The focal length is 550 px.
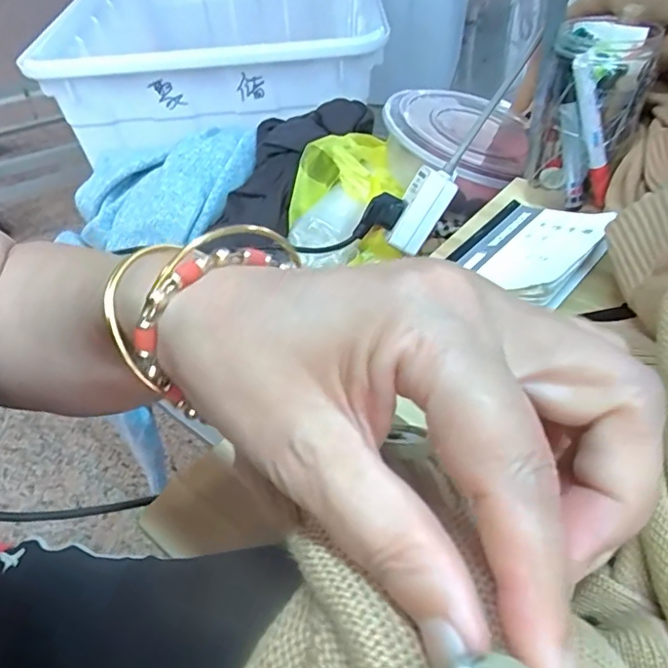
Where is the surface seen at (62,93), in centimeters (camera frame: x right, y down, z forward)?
(-54.0, -47.8, 110.1)

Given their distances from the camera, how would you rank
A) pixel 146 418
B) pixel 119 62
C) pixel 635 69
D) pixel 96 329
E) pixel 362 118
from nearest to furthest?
pixel 96 329
pixel 635 69
pixel 146 418
pixel 362 118
pixel 119 62

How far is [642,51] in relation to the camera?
0.435m

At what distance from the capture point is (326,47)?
103.3cm

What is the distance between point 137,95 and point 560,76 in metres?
0.919

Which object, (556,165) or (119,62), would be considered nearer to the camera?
(556,165)

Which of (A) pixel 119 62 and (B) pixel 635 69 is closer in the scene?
(B) pixel 635 69

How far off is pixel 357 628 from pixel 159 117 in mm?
1214

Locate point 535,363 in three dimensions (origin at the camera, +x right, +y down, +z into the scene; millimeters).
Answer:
(46, 7, 126)

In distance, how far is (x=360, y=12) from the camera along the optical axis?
139.4cm

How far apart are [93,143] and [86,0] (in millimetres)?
510

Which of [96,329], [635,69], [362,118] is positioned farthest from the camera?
[362,118]

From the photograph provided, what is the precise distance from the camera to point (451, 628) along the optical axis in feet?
0.366

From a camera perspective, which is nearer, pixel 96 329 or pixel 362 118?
pixel 96 329

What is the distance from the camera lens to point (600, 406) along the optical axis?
122 millimetres

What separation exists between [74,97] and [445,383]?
1.232 meters

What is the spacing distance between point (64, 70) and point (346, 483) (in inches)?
48.07

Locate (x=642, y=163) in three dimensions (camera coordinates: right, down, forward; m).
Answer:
(0.265, -0.147, 0.476)

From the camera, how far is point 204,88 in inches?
43.77

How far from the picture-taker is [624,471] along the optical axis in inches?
4.67

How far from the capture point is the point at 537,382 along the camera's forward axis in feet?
0.416

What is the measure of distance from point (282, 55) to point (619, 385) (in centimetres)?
107.9

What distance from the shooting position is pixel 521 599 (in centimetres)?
10.7
